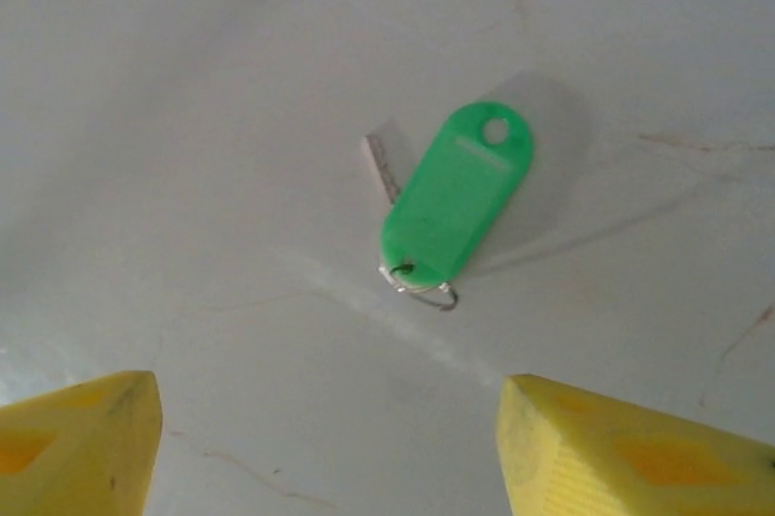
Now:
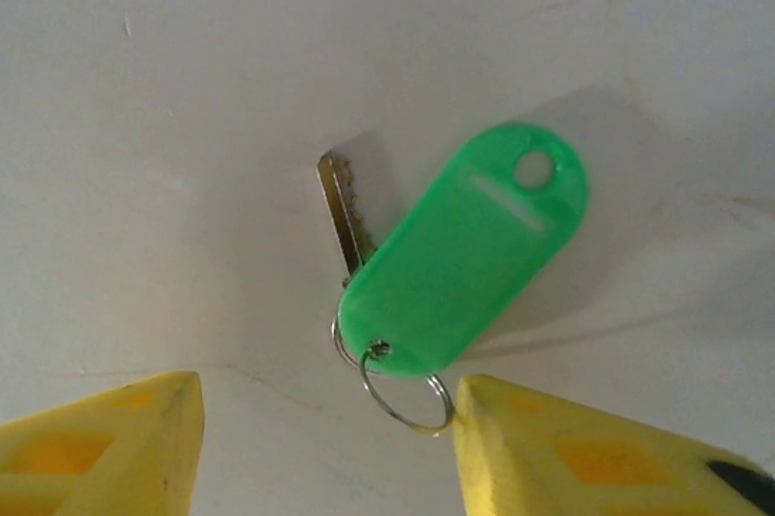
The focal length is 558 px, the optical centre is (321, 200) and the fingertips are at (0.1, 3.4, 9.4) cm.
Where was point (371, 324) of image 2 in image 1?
[400, 248]
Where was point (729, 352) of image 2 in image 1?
[669, 253]
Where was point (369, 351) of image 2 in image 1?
[401, 269]
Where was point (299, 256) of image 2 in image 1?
[356, 208]
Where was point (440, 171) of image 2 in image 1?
[433, 139]
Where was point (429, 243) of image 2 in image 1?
[431, 186]
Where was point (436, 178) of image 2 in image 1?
[431, 144]
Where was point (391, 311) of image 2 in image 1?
[412, 237]
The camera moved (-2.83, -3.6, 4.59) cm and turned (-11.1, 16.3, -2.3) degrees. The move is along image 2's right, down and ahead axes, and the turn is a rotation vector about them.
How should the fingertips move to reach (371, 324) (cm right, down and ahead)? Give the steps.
Match in image 1: (400, 248)
Lens distortion: small
With the camera's turn undone = (400, 248) rotated by (11.1, -16.3, 2.3) degrees = (240, 139)
Parallax in y = 139 - 324 = -185 px
Pixels from centre = 139 - 200 = -61 px
Depth = (focal length × move down - pixels from centre × move ahead) / parallax = (558 × (-3.6) - (-61) × 4.59) / (-185) = (-2008.8 - (-279.99)) / (-185) = -1728.81 / (-185) = 9.3 cm
Right of the camera = (x - centre x) × depth / focal length = (371 - 321) × 9.3 / 558 = 0.8 cm
Down from the camera = (y - centre y) × depth / focal length = (324 - 200) × 9.3 / 558 = 2.1 cm
From the fingertips = (right, down, depth) - fingertips = (0.8, 2.1, 9.3) - (0.1, 3.4, 9.4) = (0.7, -1.3, -0.1) cm
If I closed now, would that point be between the fingertips? maybe
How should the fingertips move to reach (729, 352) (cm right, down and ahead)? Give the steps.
Match in image 1: (669, 253)
Lens distortion: small
With the camera's turn undone = (669, 253) rotated by (11.1, -16.3, 2.3) degrees = (477, 153)
Parallax in x = 477 - 729 = -252 px
Pixels from centre = 477 - 321 = 156 px
Depth = (focal length × move right - pixels from centre × move ahead) / parallax = (558 × (-2.83) - 156 × 4.59) / (-252) = (-1579.14 - 716.04) / (-252) = -2295.18 / (-252) = 9.1 cm
Right of the camera = (x - centre x) × depth / focal length = (729 - 321) × 9.1 / 558 = 6.7 cm
Down from the camera = (y - centre y) × depth / focal length = (352 - 200) × 9.1 / 558 = 2.5 cm
From the fingertips = (right, down, depth) - fingertips = (6.7, 2.5, 9.1) - (0.1, 3.4, 9.4) = (6.6, -0.9, -0.3) cm
If I closed now, would that point be between the fingertips? no
